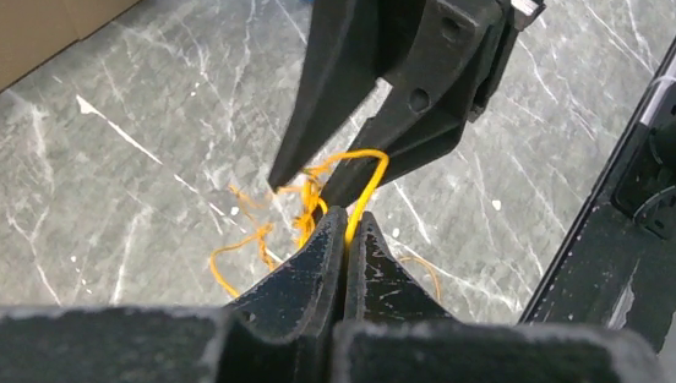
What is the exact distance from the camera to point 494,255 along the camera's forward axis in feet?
1.589

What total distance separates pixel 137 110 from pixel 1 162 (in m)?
0.113

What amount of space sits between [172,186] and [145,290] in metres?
0.089

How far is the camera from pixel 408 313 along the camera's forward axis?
8.0 cm

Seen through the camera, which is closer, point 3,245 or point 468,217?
point 3,245

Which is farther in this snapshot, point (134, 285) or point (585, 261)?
point (585, 261)

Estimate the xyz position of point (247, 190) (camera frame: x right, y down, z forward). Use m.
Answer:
(-0.078, -0.002, 0.473)

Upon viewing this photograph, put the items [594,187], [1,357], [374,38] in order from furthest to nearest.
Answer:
[594,187]
[374,38]
[1,357]

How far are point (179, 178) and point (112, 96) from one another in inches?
3.99

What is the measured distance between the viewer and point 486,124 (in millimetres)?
535

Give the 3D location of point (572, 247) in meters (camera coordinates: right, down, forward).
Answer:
(0.227, 0.054, 0.499)

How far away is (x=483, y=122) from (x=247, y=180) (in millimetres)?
245

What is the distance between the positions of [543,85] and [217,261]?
389 millimetres

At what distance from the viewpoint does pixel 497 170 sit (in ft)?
1.696

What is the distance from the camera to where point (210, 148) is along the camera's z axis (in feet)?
1.580

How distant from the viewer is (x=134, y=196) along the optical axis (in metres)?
0.456

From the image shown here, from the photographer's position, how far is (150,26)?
0.517 m

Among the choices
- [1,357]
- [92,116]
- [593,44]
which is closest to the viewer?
[1,357]

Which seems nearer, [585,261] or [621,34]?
[585,261]

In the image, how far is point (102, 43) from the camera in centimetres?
50.3

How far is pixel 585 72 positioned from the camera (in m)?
0.581

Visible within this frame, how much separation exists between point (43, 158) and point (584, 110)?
53.2 centimetres

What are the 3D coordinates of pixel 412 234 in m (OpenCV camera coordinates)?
(0.068, 0.038, 0.480)
